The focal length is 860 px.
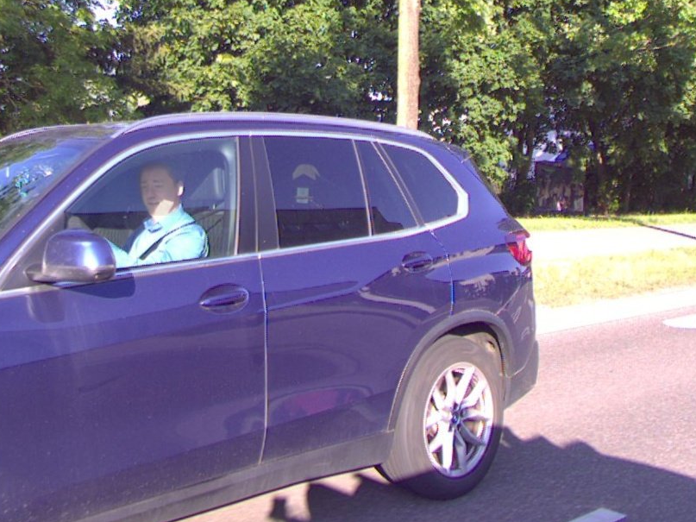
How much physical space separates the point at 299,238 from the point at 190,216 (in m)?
0.63

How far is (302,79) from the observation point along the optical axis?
20.7 meters

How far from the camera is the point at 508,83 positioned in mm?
23529

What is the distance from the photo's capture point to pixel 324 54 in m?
23.2

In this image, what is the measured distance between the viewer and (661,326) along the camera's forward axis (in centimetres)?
902

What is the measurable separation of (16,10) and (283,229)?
13902mm

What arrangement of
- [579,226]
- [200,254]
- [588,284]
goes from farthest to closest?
[579,226] > [588,284] > [200,254]

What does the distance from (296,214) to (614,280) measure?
815 cm

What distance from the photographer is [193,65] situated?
70.4 feet

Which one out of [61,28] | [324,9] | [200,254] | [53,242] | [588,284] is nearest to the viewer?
[53,242]

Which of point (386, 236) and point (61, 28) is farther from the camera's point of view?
point (61, 28)

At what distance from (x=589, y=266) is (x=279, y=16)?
12617 millimetres

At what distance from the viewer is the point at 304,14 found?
22687mm

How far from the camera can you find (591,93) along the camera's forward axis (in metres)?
24.9

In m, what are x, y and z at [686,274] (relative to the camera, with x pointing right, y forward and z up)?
(4.42, 12.00, -0.14)

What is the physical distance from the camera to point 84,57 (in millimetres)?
18583

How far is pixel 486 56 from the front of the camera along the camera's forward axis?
2361cm

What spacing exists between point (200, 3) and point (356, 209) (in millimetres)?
21153

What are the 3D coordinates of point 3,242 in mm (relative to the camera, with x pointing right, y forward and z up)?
(-1353, 3246, 68)

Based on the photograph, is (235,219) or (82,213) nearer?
(82,213)

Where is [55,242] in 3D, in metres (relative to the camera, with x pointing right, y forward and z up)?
(-1.04, 2.95, 0.06)

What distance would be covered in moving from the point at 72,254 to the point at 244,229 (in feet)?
3.20
